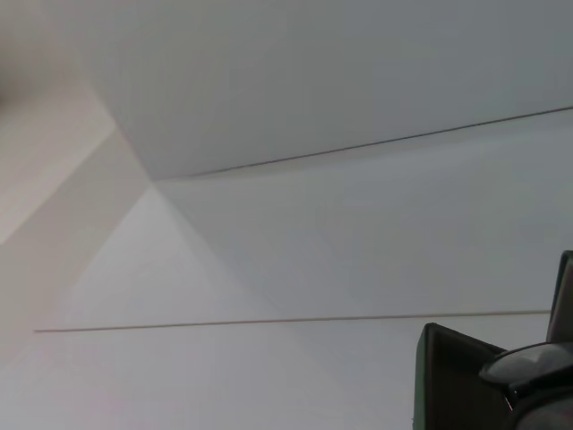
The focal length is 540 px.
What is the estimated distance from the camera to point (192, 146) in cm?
88.8

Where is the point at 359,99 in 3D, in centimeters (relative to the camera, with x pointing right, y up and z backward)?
(11.1, 16.6, -77.0)

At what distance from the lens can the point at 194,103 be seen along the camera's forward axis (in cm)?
82.5

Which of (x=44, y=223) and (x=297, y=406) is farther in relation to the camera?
(x=44, y=223)

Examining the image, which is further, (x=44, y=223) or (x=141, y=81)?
(x=44, y=223)

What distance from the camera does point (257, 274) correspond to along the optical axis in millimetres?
669

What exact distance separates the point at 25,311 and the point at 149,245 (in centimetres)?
20.3

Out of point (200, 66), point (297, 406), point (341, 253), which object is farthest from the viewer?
point (200, 66)

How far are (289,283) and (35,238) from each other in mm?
562

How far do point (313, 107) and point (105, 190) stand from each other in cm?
45.4

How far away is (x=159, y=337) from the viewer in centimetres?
64.6

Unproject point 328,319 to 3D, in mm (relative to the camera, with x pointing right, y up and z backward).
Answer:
(50, -107, -571)

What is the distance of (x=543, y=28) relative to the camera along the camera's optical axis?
66.0cm

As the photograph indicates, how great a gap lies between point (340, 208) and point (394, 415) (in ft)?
1.025

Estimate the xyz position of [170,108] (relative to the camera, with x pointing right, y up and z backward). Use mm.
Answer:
(-169, 168, -843)

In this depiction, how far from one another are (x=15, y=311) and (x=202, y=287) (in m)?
0.326

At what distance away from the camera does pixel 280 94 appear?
0.783m

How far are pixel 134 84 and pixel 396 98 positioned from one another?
0.386m

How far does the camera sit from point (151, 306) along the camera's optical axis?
696 mm

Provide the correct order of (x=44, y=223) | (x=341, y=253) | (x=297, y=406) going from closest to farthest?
1. (x=297, y=406)
2. (x=341, y=253)
3. (x=44, y=223)

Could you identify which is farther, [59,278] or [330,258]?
[59,278]

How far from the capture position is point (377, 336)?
1.749 feet

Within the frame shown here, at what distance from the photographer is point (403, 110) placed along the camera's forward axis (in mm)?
768
